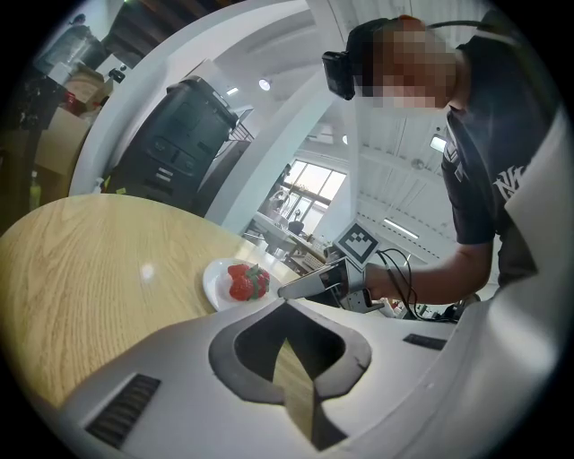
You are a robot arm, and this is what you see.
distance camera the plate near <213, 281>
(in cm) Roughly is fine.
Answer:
17cm
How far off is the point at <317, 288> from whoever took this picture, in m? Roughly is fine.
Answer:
0.20m
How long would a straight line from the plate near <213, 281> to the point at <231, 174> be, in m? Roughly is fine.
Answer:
0.84m
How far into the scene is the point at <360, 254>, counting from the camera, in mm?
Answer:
192mm
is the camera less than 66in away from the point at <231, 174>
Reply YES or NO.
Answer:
YES
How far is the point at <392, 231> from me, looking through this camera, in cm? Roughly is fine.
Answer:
454cm
